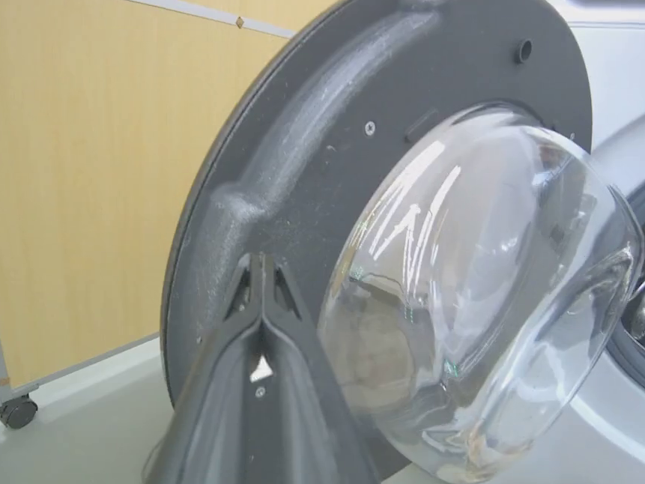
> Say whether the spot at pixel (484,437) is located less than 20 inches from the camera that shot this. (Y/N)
Y
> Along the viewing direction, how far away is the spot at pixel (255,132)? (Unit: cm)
20.4 centimetres.
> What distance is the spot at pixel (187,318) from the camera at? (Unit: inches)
Close to 7.7 inches.
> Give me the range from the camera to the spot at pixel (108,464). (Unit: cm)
Maybe 61.3 centimetres.
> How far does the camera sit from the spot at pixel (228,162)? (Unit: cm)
I'd estimate 19.8 centimetres.
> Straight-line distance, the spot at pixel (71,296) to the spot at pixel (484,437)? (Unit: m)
0.707 metres
